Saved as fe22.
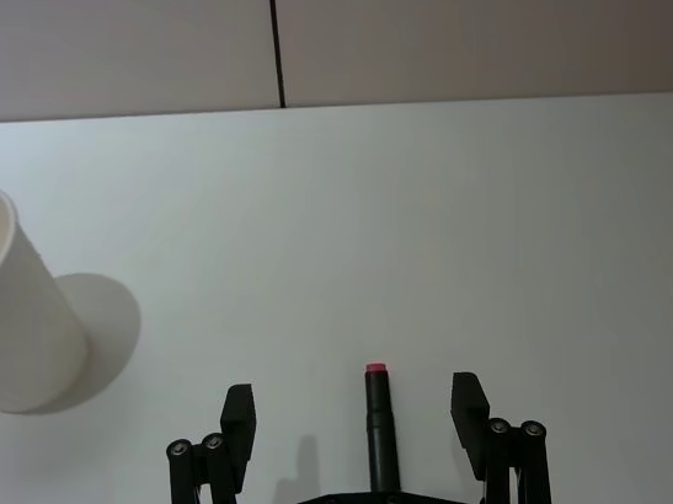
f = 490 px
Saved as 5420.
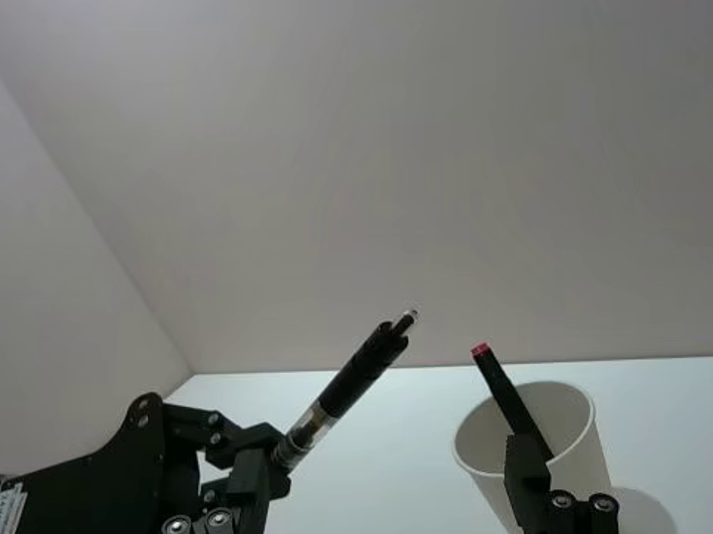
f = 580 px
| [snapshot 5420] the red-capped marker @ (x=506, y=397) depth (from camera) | 40 centimetres. |
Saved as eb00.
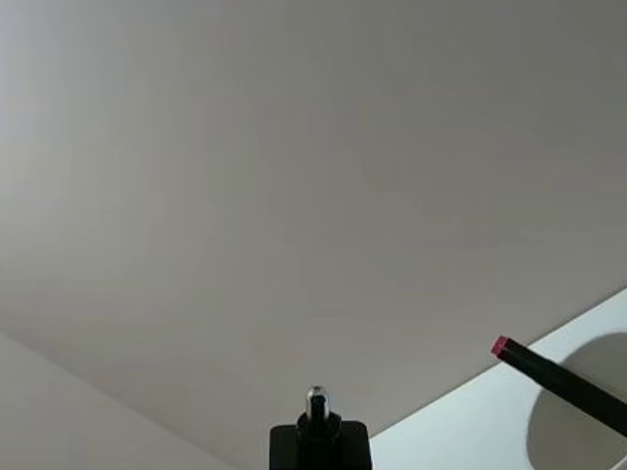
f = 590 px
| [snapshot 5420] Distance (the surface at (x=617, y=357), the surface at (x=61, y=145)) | 82 centimetres. |
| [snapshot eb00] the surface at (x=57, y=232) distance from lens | 69 centimetres. |
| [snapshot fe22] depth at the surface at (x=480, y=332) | 35 centimetres. |
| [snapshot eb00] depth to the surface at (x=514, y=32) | 39 centimetres. |
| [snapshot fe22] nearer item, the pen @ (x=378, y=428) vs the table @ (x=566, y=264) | The pen. |
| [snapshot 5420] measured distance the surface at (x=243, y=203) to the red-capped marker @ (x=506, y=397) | 48 centimetres. |
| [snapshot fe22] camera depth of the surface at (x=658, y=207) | 42 centimetres. |
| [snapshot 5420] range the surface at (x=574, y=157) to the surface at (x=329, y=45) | 28 centimetres. |
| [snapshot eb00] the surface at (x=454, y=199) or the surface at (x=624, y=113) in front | The surface at (x=624, y=113). |
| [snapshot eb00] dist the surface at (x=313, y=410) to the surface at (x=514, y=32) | 32 centimetres. |
